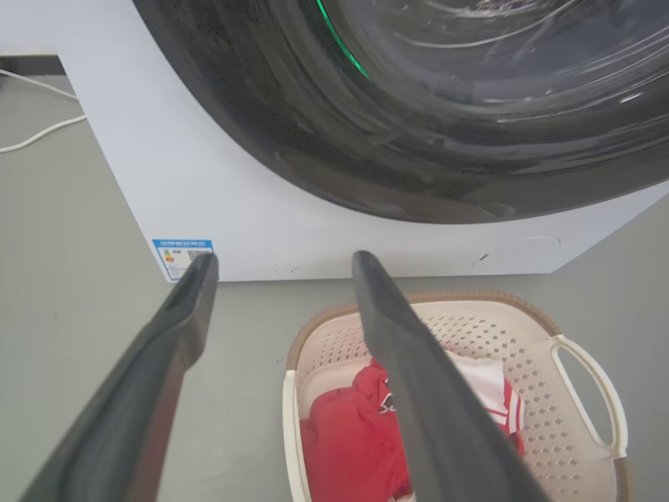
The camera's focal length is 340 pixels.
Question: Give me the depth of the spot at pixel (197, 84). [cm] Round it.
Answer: 19 centimetres

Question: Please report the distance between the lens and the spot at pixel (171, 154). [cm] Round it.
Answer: 27 centimetres

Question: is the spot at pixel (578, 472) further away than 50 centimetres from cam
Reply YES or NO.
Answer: NO

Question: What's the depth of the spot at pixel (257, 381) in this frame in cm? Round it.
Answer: 45 centimetres

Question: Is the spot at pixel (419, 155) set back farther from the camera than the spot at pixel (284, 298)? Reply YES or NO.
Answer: NO

